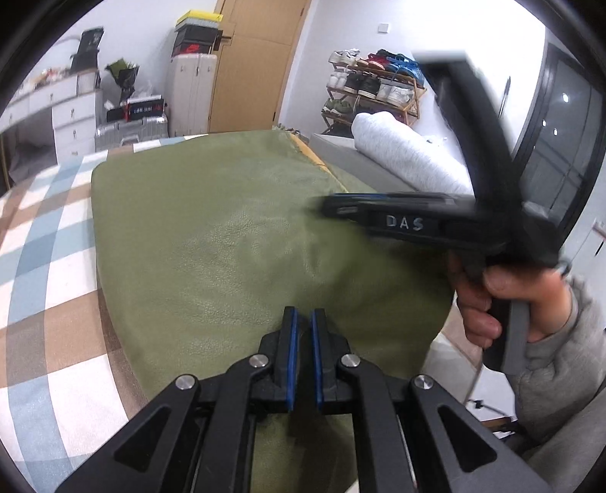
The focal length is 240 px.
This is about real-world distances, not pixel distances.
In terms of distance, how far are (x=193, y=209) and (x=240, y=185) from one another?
46 mm

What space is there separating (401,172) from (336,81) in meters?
1.358

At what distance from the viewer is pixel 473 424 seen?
37 millimetres

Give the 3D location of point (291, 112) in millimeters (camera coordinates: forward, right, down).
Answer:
(2107, -117, -1352)

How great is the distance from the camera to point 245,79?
5.589ft

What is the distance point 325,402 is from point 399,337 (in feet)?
0.265

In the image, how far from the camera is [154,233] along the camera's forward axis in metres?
0.139

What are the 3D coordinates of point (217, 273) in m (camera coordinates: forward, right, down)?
(0.128, -0.049, 0.015)

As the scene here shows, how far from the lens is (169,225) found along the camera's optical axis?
5.76 inches

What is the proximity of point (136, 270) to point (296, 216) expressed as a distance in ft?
0.375

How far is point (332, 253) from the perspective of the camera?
144 mm

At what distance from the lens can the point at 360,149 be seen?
1.327ft

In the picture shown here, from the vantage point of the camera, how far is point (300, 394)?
0.089 m

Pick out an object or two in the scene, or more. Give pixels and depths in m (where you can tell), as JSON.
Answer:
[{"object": "wooden door", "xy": [253, 73], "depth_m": 1.703}, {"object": "olive-green garment", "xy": [234, 242], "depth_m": 0.145}, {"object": "rolled grey blanket", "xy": [406, 154], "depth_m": 0.329}, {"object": "shoe rack", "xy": [375, 89], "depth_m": 1.141}, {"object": "bed", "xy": [47, 272]}]

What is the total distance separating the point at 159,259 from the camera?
126 millimetres

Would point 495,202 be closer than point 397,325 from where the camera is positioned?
Yes

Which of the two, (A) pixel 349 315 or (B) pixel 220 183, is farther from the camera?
(B) pixel 220 183

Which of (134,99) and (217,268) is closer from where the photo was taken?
(217,268)
